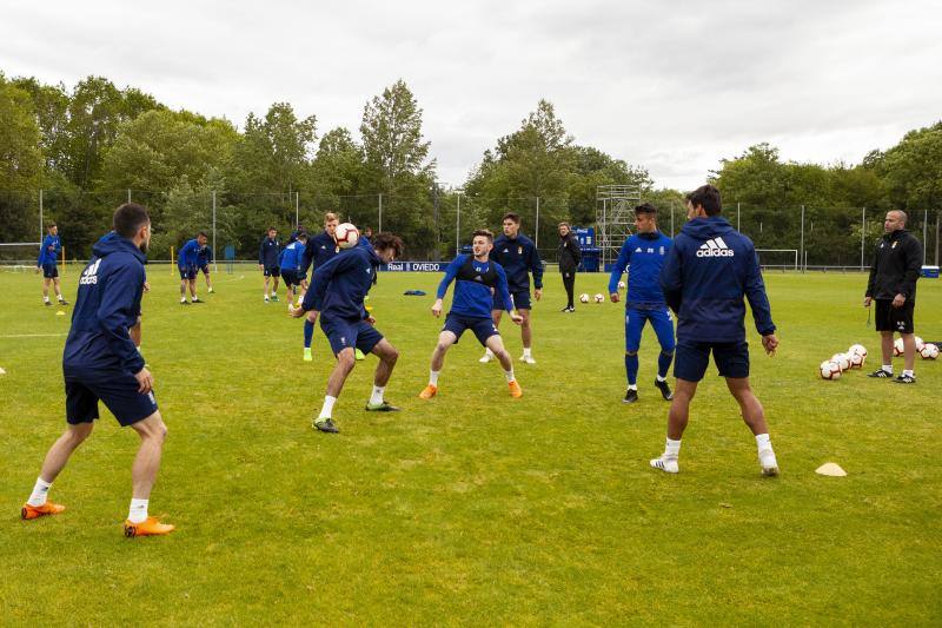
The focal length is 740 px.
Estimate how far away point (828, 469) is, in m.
6.035
